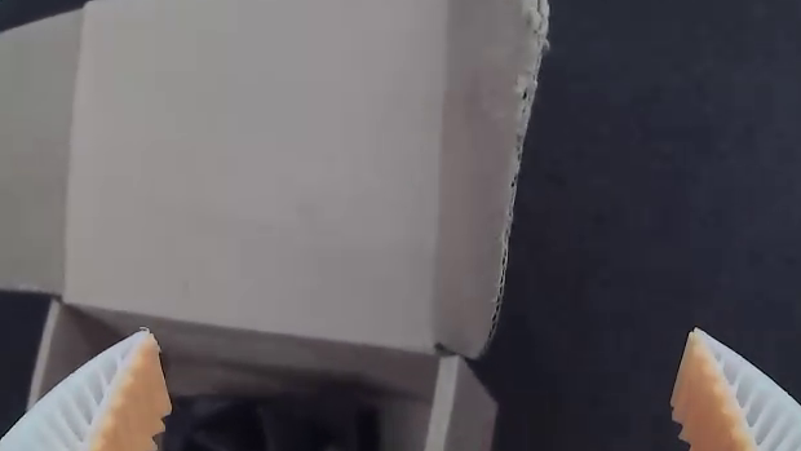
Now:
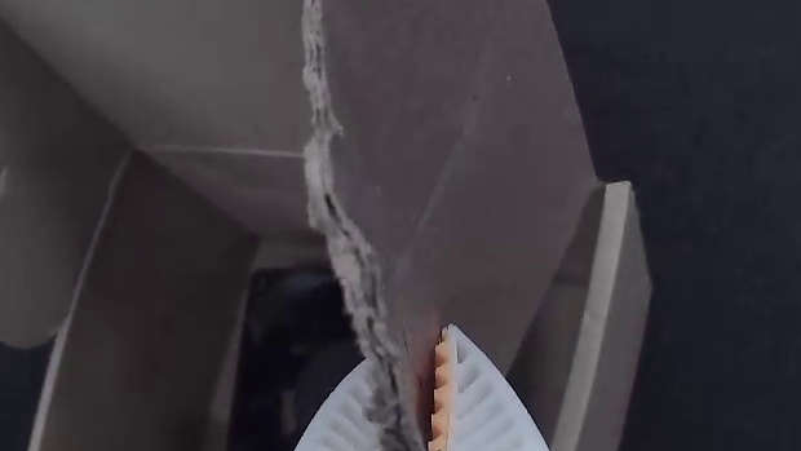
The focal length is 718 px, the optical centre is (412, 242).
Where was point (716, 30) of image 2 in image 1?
[549, 154]
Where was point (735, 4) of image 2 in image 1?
[570, 125]
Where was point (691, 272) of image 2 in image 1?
[523, 383]
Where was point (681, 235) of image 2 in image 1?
[513, 352]
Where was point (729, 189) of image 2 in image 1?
[556, 307]
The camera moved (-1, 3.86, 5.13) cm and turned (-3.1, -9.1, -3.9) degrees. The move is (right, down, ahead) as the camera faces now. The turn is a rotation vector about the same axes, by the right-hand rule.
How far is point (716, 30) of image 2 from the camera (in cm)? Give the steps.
Same point in image 1: (549, 154)
Lens distortion: too large to triangulate
Depth by eye ~ 27.6 cm
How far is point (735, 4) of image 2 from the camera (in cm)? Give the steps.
Same point in image 1: (570, 125)
Lens distortion: too large to triangulate
Depth by eye ~ 27.7 cm
